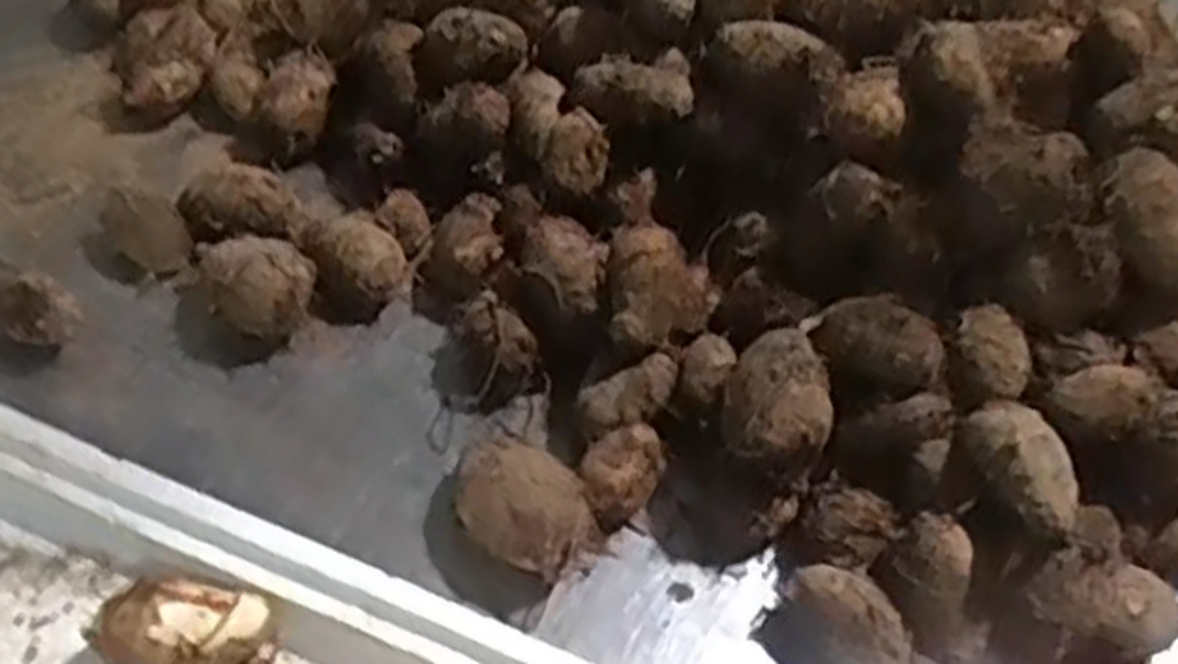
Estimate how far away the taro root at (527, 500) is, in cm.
56.0
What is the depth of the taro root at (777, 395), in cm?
56.5
